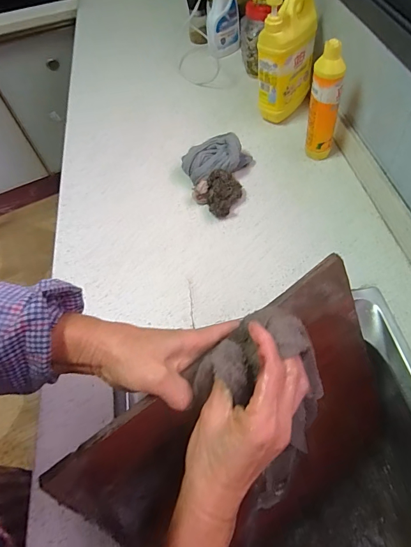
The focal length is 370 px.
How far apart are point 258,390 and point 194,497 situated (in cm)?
8.7

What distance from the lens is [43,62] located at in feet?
4.162

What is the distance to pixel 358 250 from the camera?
0.598 metres

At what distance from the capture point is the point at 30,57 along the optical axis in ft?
4.111

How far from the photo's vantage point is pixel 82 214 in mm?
712

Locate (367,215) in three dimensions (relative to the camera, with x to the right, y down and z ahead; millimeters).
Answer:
(298, -109, 629)

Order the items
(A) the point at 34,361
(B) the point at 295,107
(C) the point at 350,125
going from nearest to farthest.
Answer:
1. (A) the point at 34,361
2. (C) the point at 350,125
3. (B) the point at 295,107

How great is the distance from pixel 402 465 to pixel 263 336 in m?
0.434

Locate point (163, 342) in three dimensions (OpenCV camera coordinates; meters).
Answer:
(-0.034, 0.057, 0.344)

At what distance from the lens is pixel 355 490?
22.11 inches

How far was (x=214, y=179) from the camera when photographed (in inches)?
25.88

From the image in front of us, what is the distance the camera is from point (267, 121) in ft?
2.594

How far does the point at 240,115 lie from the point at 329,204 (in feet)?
1.033

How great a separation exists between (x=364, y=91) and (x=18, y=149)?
1.453m

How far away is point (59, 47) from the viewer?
1.231 m

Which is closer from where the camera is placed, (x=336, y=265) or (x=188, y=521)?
(x=188, y=521)

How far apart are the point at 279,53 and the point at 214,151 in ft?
0.747

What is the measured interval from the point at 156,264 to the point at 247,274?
0.152 meters

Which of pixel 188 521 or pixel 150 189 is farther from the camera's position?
pixel 150 189

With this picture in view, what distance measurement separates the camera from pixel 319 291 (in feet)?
1.219

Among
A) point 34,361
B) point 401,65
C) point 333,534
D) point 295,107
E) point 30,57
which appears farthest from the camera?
point 30,57

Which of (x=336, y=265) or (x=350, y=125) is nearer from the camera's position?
(x=336, y=265)

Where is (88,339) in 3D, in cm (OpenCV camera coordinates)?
(-9.8, 5.2, 34.3)
